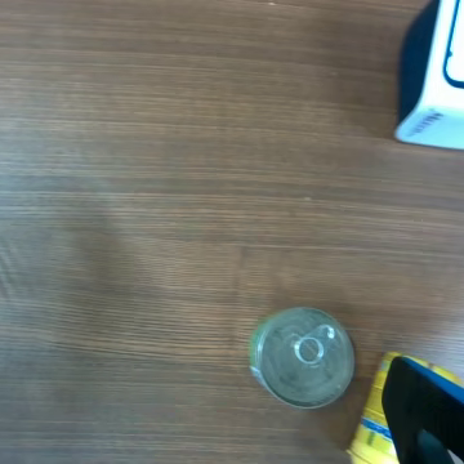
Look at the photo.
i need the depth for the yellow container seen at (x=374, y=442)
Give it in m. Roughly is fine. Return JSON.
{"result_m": 0.30}
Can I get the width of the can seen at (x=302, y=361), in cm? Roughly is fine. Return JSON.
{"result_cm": 8}
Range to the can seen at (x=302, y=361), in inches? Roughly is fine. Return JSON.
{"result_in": 13}
